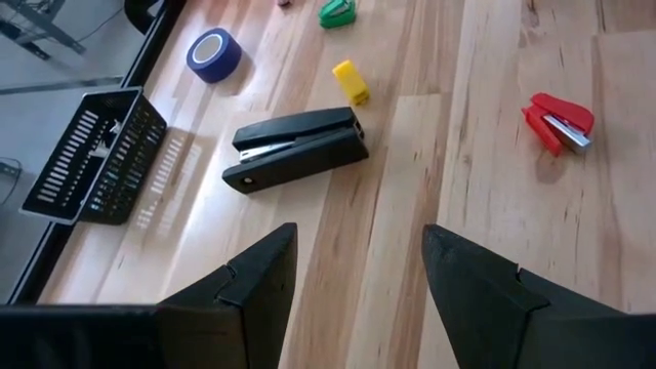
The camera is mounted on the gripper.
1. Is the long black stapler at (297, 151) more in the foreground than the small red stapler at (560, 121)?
no
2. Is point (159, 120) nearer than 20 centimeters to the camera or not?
no
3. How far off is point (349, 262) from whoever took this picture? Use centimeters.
24.1
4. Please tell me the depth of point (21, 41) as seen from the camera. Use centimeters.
285.4
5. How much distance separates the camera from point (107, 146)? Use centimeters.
39.4
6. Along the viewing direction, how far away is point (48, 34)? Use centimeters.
270.4
